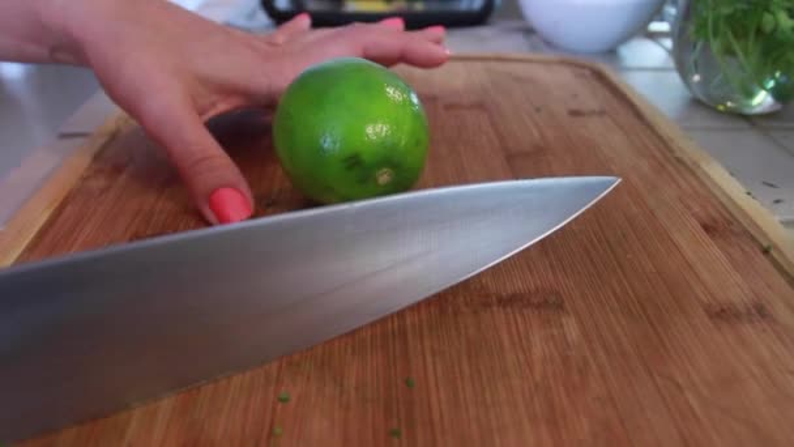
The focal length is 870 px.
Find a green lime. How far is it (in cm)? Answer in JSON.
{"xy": [350, 132], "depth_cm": 29.8}
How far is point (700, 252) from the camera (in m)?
0.314
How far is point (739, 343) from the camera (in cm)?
27.8
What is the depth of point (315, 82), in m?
0.311
